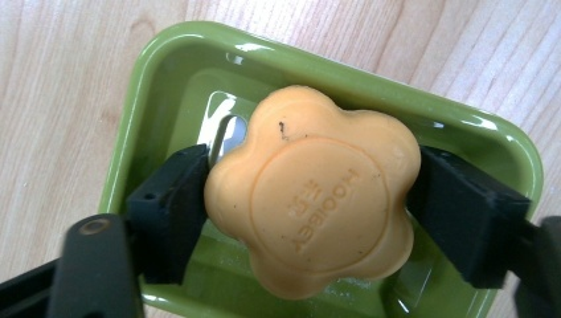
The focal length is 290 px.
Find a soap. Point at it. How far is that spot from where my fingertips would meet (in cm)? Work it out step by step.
Where the fingertips would meet: pixel (306, 175), depth ≈ 11.2 cm
Soap: pixel (306, 188), depth ≈ 6.7 cm
Ahead = object depth - fingertip depth = 6.7 - 11.2 = -4.5 cm
Right of the fingertips ≈ -0.4 cm
Down from the fingertips ≈ 0.0 cm
Distance = √(ahead² + right² + down²) = √((-4.5)² + (-0.4)² + 0.0²) = 4.5 cm
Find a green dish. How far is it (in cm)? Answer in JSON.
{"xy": [209, 69], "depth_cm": 10.3}
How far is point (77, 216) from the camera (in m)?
0.128
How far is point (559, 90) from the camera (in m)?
0.113
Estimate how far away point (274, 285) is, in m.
0.075
